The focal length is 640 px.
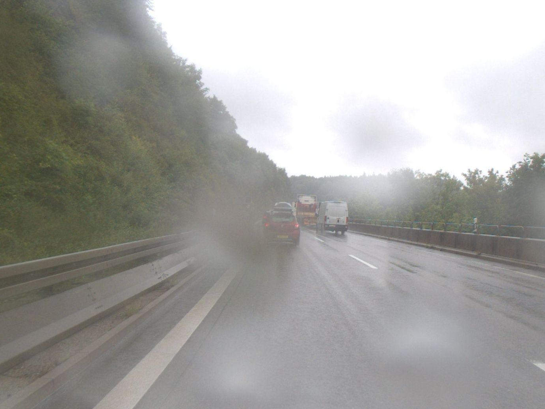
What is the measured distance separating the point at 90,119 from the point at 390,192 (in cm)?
4569

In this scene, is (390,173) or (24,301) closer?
(24,301)

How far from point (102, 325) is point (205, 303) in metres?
2.68

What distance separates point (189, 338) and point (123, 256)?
3.35 metres

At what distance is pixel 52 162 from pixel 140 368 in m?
11.5

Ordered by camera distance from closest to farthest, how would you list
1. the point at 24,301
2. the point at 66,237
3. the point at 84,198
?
the point at 24,301, the point at 66,237, the point at 84,198

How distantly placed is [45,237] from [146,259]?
2092 millimetres

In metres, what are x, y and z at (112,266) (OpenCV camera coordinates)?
(-2.47, 0.93, 10.05)

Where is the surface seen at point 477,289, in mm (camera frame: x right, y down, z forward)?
(8709, 3432, 26551)

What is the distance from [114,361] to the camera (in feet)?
21.7

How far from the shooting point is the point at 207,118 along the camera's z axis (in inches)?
2912

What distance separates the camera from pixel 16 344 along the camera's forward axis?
20.0 ft

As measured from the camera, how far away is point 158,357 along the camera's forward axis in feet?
22.4

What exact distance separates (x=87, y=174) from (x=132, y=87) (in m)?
21.5

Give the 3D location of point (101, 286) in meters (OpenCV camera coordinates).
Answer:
(-2.37, 1.09, 9.02)

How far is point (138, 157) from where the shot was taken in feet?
86.5

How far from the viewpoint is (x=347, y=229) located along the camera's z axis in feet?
166

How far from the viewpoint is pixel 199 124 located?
71.5 meters

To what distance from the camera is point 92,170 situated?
64.0 feet

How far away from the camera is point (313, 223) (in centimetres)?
6920

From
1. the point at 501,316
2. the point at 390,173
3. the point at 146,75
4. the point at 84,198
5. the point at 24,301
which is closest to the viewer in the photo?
the point at 24,301

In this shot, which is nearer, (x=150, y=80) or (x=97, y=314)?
(x=97, y=314)

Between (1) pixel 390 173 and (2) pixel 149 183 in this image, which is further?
(1) pixel 390 173
